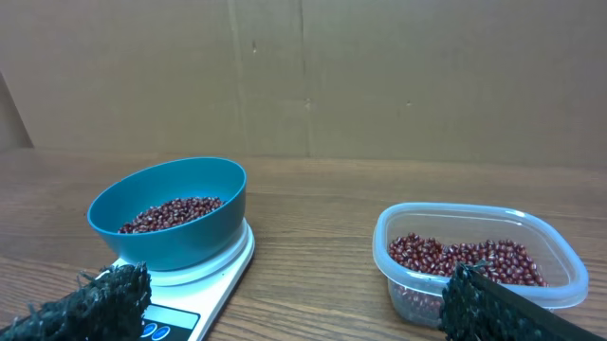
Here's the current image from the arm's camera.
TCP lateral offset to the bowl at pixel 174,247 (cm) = 11.8 left
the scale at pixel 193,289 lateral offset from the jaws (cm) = 11.1 left
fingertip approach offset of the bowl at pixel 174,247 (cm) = 15.5
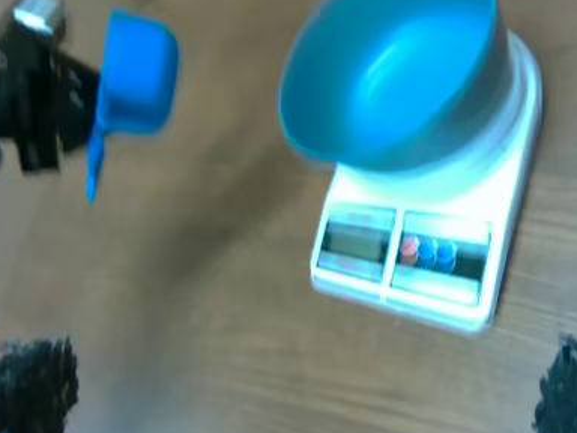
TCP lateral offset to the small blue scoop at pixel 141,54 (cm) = 12.0 left
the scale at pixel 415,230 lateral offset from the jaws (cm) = 6.8 right
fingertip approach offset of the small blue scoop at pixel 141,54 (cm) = 26.5
